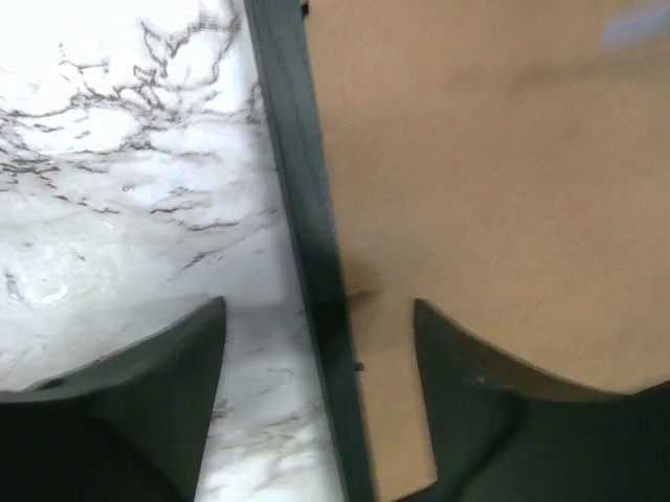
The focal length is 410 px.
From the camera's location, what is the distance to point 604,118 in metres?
0.179

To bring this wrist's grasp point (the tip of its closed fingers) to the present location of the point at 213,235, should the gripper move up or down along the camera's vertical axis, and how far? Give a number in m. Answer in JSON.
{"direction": "up", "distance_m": 0.026}

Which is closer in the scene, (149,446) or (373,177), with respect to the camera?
(149,446)

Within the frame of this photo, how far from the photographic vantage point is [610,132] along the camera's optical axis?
0.182 metres

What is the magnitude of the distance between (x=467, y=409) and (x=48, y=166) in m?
0.139

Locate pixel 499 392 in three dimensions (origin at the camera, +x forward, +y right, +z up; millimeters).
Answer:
(68, 27, -23)

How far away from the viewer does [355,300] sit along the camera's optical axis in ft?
0.537

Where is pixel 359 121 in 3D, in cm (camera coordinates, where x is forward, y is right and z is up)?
(14.4, 0.7, 4.7)

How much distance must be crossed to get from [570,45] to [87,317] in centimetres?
21.2

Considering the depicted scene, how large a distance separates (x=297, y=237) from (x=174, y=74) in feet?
0.220

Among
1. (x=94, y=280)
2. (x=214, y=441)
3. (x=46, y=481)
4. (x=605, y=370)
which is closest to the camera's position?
(x=46, y=481)

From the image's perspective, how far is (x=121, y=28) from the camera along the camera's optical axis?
0.411ft

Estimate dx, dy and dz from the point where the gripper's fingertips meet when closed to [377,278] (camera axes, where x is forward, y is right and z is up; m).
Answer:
(0.015, 0.022, 0.010)

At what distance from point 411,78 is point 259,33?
0.055 m

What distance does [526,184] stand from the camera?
17.5cm

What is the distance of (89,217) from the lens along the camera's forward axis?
0.446 ft

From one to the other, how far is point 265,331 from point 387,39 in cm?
11.8

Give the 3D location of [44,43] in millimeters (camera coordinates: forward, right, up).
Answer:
(120, -87, 63)

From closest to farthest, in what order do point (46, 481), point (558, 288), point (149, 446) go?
point (46, 481) < point (149, 446) < point (558, 288)

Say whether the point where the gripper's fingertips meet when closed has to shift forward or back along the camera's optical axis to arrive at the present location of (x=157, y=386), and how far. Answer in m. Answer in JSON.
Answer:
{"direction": "back", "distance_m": 0.067}

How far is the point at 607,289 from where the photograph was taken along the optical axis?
0.210m

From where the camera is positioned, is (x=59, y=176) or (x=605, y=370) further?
(x=605, y=370)

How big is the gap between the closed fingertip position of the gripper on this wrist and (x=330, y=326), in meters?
0.014

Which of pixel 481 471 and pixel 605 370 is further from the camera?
pixel 605 370

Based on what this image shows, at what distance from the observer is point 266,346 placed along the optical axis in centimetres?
16.9

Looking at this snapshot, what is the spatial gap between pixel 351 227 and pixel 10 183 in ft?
0.365

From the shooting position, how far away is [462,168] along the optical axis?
0.163 metres
